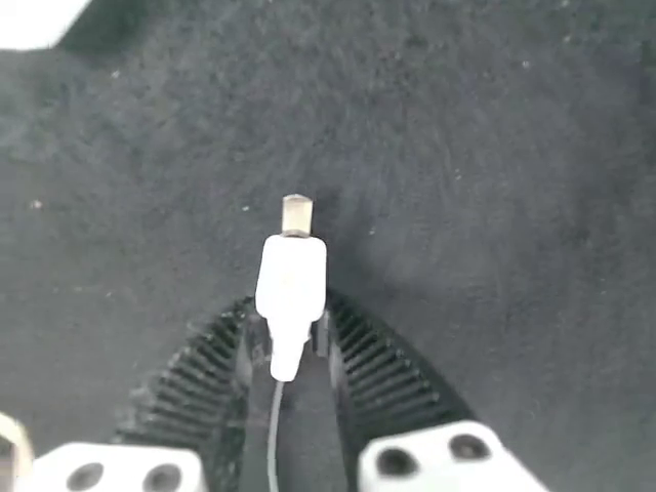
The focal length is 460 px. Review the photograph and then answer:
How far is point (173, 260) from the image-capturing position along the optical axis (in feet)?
0.399

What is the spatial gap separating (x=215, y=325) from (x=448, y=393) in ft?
0.175

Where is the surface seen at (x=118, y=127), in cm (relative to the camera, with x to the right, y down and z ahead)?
(-4.6, -2.5, 10.5)

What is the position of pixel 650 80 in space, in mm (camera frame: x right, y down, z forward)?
(72, -35, 102)

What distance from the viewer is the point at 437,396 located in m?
0.091

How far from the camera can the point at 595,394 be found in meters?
0.145

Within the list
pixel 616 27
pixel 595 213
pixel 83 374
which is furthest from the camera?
pixel 83 374

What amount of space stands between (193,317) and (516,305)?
90 mm

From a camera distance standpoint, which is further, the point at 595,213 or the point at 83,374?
the point at 83,374

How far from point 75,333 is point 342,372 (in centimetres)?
8.1

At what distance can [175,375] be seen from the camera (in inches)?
3.71

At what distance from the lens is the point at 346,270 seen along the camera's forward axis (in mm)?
123

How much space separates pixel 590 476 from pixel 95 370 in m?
0.169

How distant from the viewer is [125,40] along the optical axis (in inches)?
3.82

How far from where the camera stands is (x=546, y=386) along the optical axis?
144 mm

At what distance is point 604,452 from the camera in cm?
15.8

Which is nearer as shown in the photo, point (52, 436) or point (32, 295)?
point (32, 295)

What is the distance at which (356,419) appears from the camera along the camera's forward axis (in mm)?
87

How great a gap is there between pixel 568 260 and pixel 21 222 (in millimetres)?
140

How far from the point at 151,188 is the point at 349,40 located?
0.057 metres

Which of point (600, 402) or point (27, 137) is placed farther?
point (600, 402)

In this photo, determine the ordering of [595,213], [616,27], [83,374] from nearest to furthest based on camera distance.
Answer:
1. [616,27]
2. [595,213]
3. [83,374]

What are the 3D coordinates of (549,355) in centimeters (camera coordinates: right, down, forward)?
(6.7, 3.4, 13.8)
